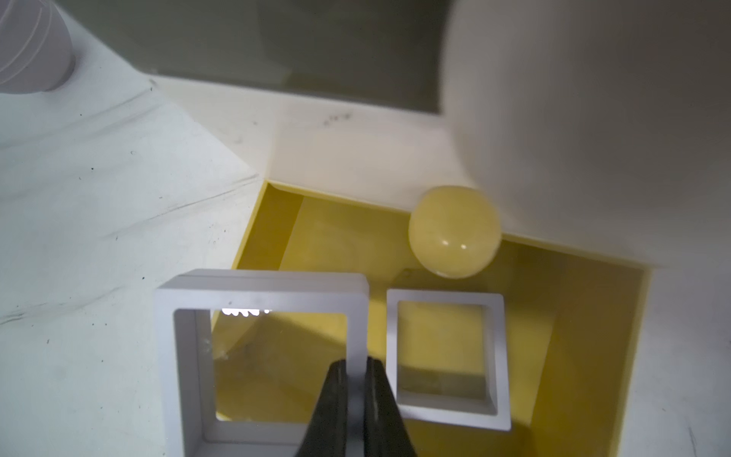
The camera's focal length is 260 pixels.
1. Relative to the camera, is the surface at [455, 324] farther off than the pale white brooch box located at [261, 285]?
Yes.
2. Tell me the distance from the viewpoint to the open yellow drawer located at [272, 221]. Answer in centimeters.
16.9 cm.
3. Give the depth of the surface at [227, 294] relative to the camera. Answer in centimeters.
7.9 cm.
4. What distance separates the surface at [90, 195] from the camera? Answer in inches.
9.5 in.
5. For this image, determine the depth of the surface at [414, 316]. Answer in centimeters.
18.0 cm.
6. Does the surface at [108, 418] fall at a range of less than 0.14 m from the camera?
No.
